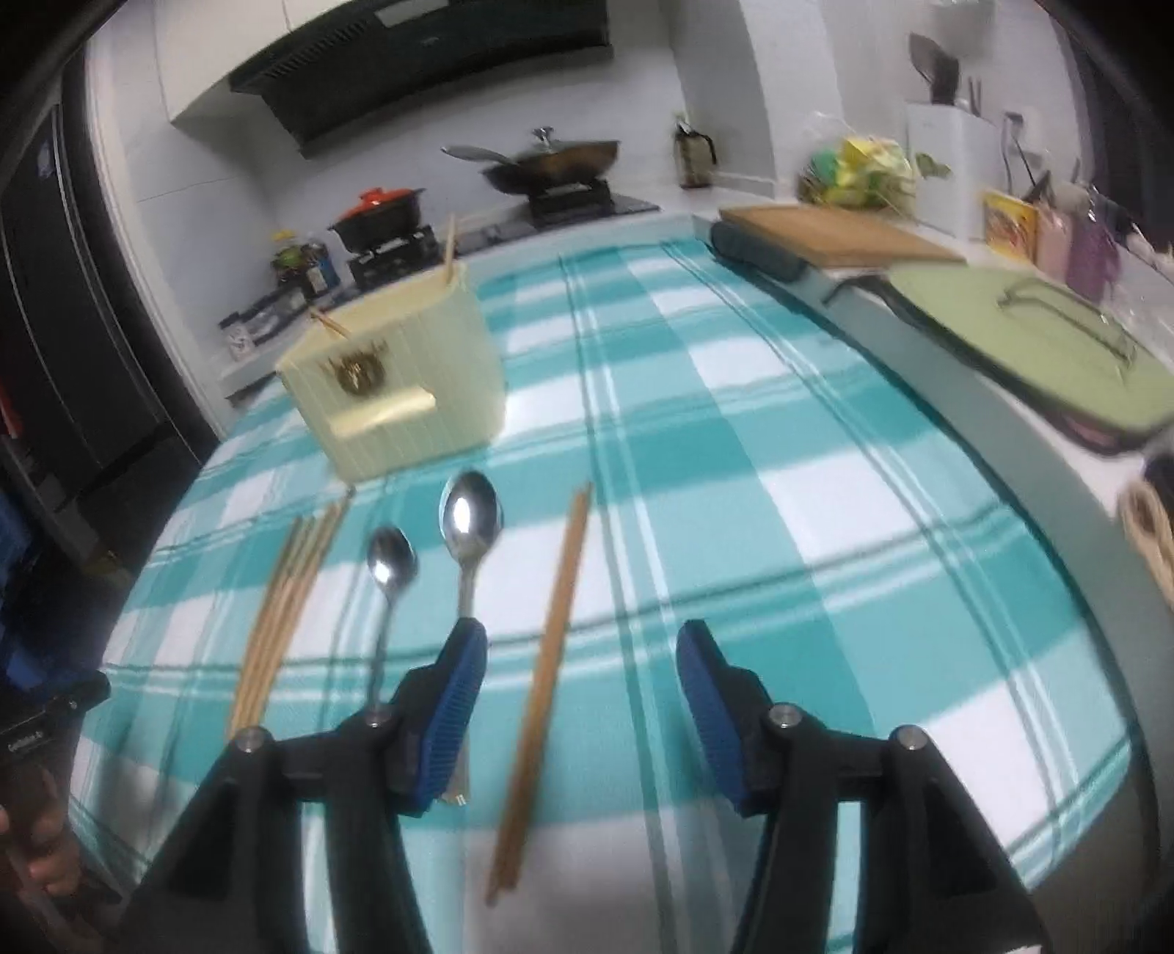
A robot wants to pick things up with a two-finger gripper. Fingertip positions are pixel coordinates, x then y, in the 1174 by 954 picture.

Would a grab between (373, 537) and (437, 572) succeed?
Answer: Yes

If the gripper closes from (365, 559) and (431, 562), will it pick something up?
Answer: Yes

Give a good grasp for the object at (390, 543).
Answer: [[363, 591], [427, 539]]

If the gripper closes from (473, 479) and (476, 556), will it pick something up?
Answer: No

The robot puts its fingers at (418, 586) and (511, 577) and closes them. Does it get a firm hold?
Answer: No

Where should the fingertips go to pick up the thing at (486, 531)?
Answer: [[433, 526], [517, 511]]

